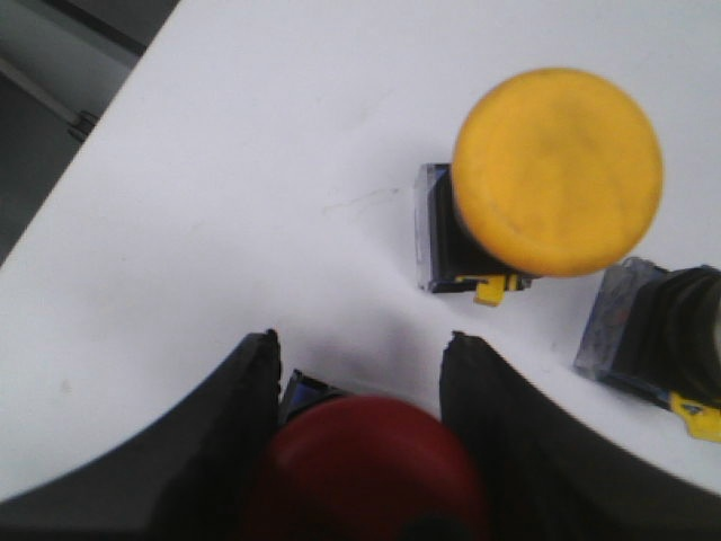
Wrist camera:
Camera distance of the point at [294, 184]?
The depth is 17.1 centimetres.
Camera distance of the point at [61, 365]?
The depth is 16.0 centimetres.
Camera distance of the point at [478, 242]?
The depth is 10.5 centimetres.
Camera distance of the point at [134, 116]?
The depth is 17.1 centimetres.
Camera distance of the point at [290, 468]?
The depth is 9.3 centimetres.
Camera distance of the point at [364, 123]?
The depth is 17.5 centimetres.
